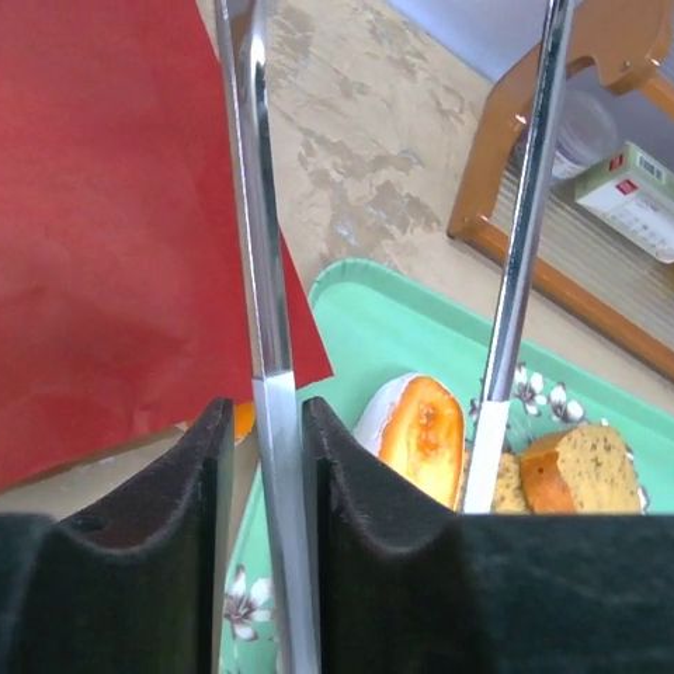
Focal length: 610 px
> If the tray at 388,323 stays put, which way does the loaf at 579,476 go to reach it, right or left?
a) right b) left
b
> in the photo, does the tray at 388,323 have to go down or up to get to the loaf at 579,476?
a) down b) up
a
